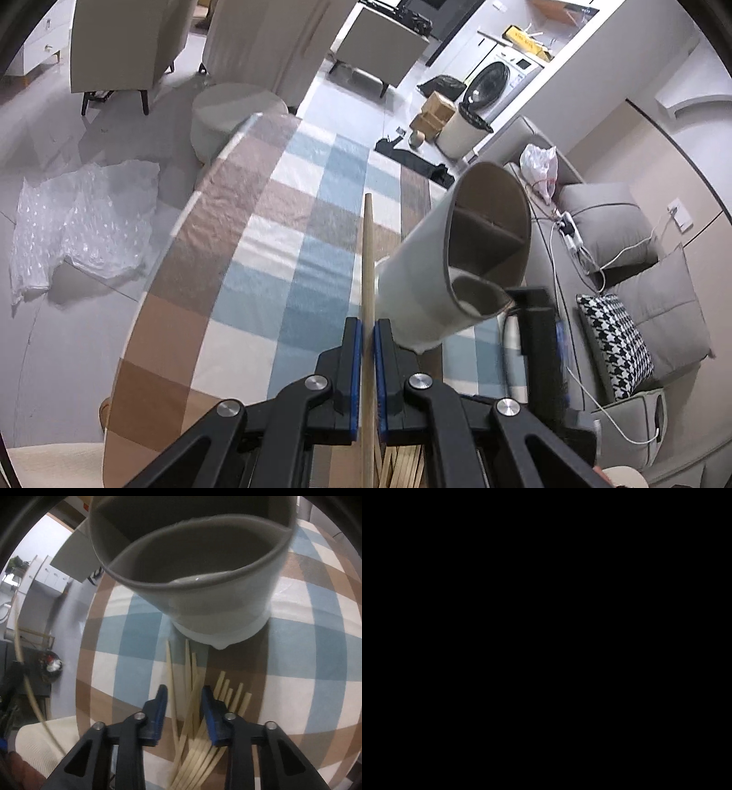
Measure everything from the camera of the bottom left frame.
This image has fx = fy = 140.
**Question:** If I'm looking through this camera, how far away is the spot at pixel (170, 622) in inches? No need to be exact.
**Answer:** 6

**Question:** From where this photo was taken, how far away is the chopsticks at (195, 718) in inches? No need to be exact.
**Answer:** 5

**Question:** From where this photo was taken, how far away is the spot at pixel (203, 671) in inches? No need to be exact.
**Answer:** 6

**Question:** I need to know which is nearer the camera, the spot at pixel (185, 732) or the spot at pixel (104, 594).
**Answer:** spot at pixel (185, 732)

**Question:** Tell me the distance from the camera to the spot at pixel (143, 648). (in inches) No need to be exact.
**Answer:** 7

**Question:** how much deeper in the frame is the spot at pixel (106, 623) than the spot at pixel (115, 743)
(in inches) No need to be exact.
**Answer:** 5

